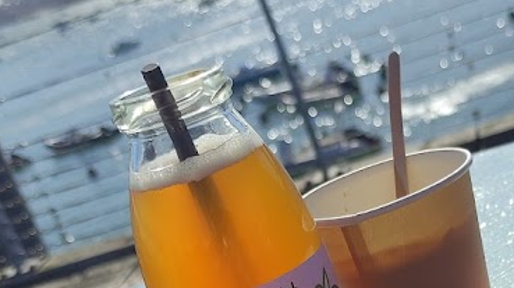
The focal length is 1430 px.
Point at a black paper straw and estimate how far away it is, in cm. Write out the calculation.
Pixel: (170, 112)
Opposite edges: (149, 64), (191, 157)
Size in pixels = √((191 - 149)² + (157 - 64)²) = 102 px
Actual size ≈ 3.5 cm
Distance from the camera = focal length · actual size / size in pixels = 1430 · 3.5 / 102 = 49.1 cm
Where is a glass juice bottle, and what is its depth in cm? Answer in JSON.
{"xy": [241, 287], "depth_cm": 51.3}
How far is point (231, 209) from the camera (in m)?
0.51
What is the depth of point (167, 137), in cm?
51.3
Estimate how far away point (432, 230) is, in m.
0.54
